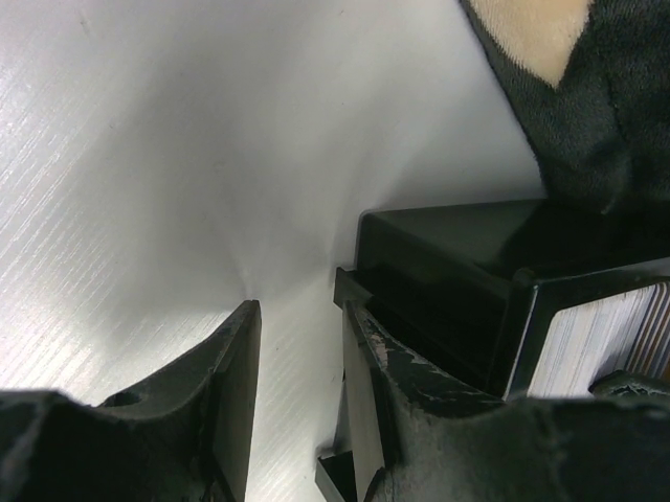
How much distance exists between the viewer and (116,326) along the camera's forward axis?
0.13m

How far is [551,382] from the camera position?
0.11m

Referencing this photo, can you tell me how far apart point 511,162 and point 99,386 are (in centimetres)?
17.7

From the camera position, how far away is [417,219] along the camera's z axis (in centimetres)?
15.4

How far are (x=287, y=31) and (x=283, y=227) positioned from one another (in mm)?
59

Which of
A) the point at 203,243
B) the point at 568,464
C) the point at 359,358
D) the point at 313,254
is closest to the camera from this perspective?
the point at 568,464

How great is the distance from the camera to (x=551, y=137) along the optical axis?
177 mm

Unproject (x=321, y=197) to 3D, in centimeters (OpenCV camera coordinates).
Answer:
(-0.5, -1.8, 15.3)

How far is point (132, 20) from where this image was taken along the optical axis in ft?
0.35

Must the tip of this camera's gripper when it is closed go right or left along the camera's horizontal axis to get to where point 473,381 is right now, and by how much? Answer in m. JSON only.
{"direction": "right", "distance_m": 0.043}

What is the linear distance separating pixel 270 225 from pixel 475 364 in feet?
0.25

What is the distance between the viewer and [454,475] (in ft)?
0.16

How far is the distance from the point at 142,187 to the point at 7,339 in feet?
0.18

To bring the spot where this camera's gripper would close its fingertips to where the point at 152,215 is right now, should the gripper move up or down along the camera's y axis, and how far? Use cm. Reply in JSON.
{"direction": "up", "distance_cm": 2.9}

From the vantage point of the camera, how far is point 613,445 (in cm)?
3.2

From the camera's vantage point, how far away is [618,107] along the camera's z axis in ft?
0.53

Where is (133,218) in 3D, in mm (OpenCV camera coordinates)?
(-57, -9, 124)

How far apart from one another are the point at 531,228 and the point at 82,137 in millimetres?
136

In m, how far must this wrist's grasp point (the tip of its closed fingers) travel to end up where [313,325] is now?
0.02

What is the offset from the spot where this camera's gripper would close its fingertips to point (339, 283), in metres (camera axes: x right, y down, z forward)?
(0.013, -0.007, 0.014)

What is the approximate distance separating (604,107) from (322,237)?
0.11 metres

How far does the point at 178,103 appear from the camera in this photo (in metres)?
0.12

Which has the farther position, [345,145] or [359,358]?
[345,145]

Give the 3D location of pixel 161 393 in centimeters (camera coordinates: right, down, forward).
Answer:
(-2.9, 2.4, 7.3)

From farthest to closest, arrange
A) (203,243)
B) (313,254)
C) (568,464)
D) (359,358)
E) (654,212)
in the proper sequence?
(654,212)
(313,254)
(203,243)
(359,358)
(568,464)

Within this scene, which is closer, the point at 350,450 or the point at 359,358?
the point at 359,358
